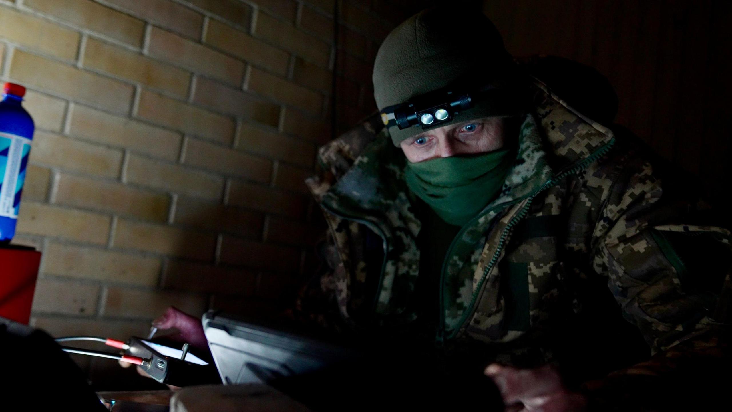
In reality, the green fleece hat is 21.0 centimetres wide.
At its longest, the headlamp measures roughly 18.6 centimetres.
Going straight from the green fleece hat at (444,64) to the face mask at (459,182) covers 18.0 centimetres.
